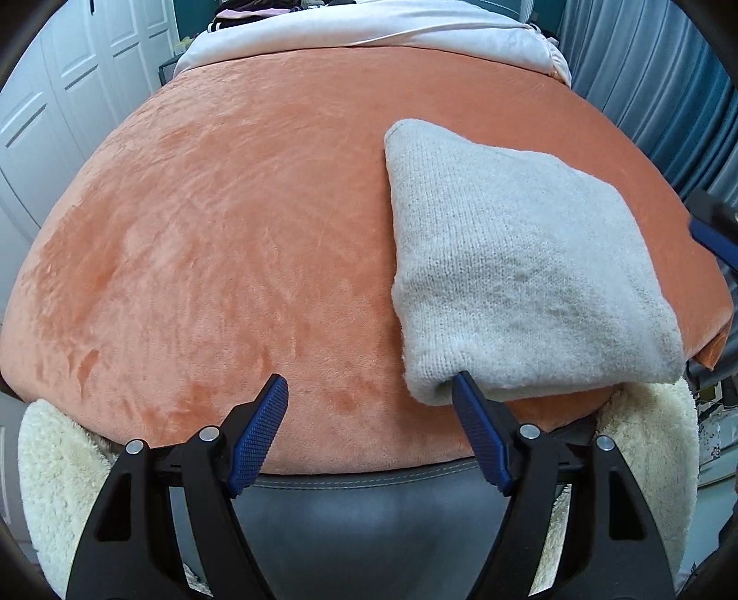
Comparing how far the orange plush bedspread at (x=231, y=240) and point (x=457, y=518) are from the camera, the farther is the orange plush bedspread at (x=231, y=240).
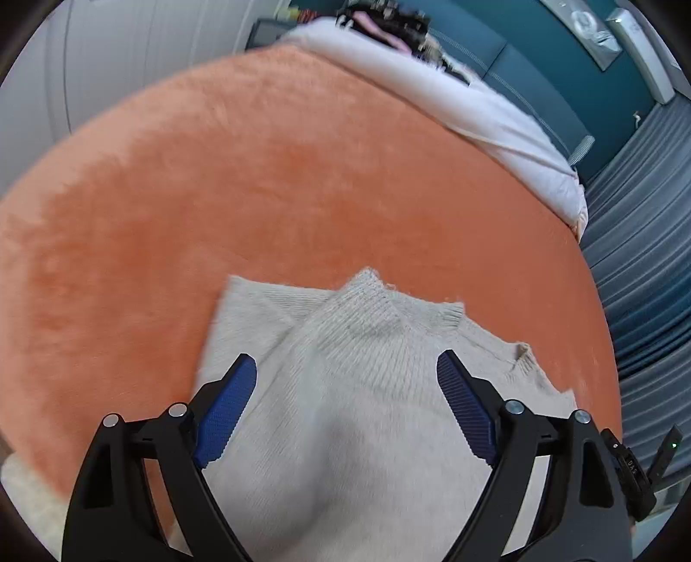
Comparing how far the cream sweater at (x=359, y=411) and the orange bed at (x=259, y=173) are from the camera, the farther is the orange bed.
